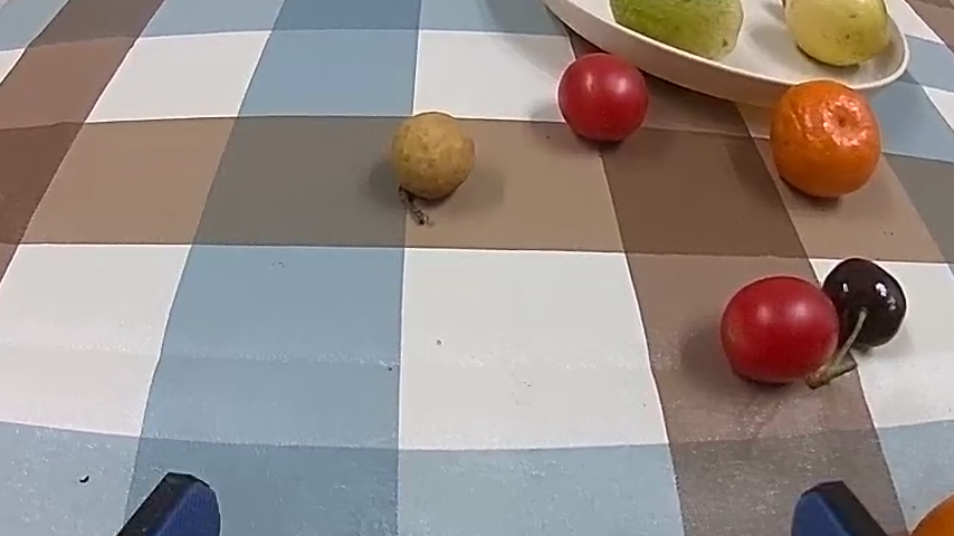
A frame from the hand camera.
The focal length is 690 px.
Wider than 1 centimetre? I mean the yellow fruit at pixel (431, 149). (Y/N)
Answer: Y.
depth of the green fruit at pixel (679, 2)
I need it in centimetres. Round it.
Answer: Approximately 24 centimetres.
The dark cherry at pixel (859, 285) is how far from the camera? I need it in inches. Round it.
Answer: Approximately 7 inches.
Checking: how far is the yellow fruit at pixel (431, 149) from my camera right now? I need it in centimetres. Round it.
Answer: Approximately 20 centimetres.
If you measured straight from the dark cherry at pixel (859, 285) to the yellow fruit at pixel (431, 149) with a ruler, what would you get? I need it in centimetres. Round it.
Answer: Approximately 13 centimetres.
